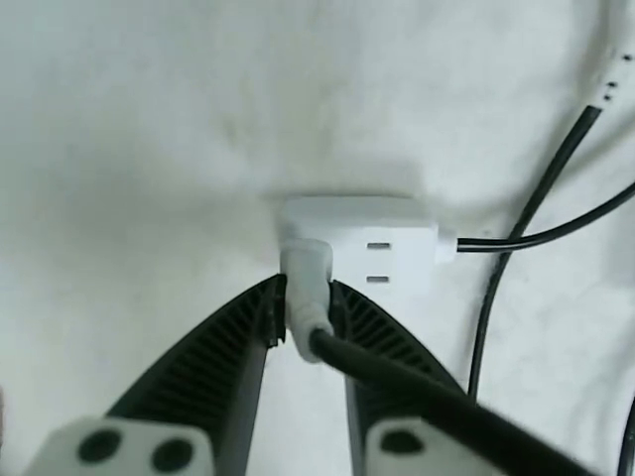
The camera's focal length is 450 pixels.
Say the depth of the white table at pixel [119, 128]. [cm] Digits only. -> 14.3
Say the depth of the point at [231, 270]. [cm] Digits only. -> 16.3
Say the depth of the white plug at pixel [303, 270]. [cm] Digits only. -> 12.8
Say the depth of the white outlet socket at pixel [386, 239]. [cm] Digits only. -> 13.9
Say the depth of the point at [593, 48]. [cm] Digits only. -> 13.2
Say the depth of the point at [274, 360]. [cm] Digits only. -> 18.1
